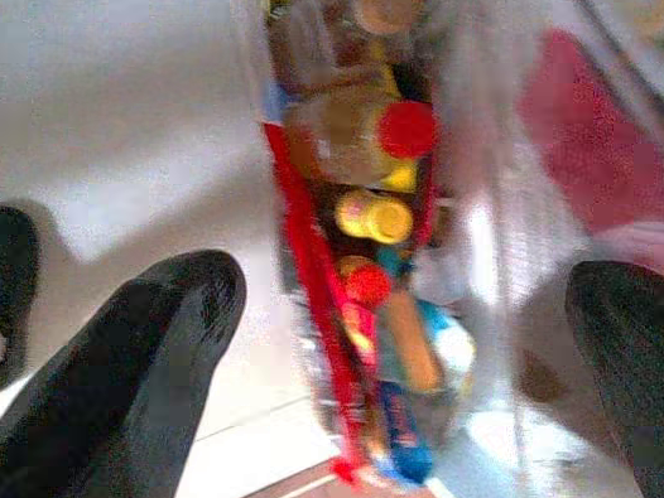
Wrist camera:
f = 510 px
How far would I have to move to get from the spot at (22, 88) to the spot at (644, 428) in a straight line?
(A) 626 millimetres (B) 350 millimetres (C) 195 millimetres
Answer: (A)
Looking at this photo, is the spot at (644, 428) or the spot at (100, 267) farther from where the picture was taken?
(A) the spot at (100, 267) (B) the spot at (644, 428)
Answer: (A)
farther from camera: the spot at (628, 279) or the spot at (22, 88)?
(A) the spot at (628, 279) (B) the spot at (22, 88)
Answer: (B)
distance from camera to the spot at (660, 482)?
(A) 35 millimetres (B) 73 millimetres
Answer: (B)
